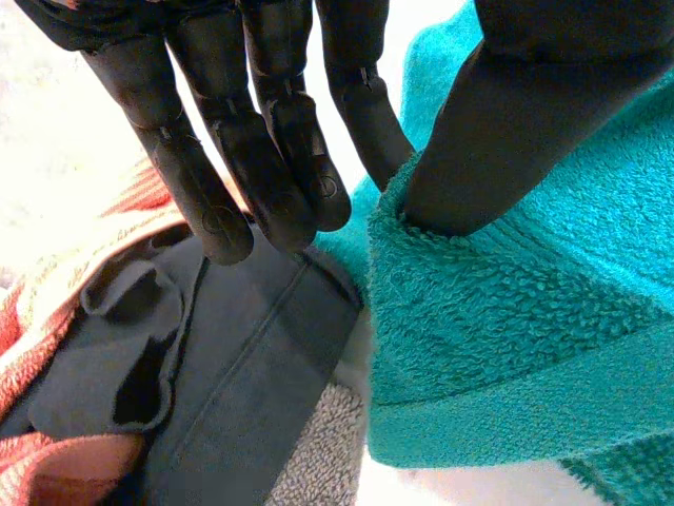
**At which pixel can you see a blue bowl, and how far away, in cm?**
I don't see the blue bowl anywhere in the frame.

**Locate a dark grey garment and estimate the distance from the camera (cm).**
(243, 357), 17.1 cm

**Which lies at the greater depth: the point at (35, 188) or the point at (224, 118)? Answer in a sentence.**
Of the point at (35, 188) and the point at (224, 118), the one farther from the camera is the point at (35, 188).

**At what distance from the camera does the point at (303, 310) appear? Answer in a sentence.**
The point at (303, 310) sits 18.8 cm from the camera.

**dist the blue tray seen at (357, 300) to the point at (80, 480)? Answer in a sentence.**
I can't spot any blue tray.

